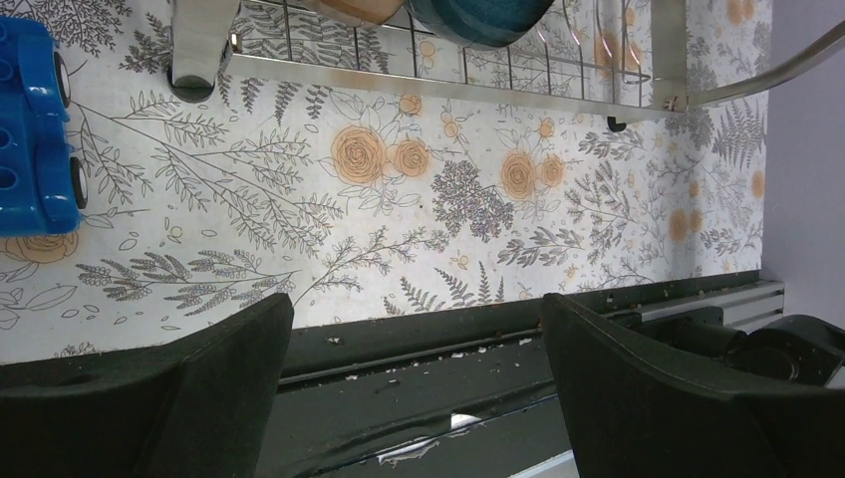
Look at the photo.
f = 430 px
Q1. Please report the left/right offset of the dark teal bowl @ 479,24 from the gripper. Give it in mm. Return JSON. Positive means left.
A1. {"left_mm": -30}

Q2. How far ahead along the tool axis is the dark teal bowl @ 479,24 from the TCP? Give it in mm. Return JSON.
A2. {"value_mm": 141}

